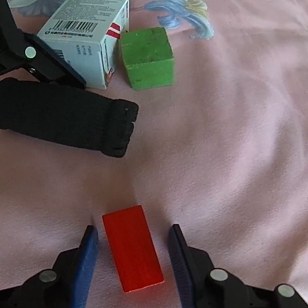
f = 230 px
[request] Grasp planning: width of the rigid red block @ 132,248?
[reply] 2.0 centimeters, roughly.
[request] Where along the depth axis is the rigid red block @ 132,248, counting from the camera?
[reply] Maybe 10.2 centimeters.
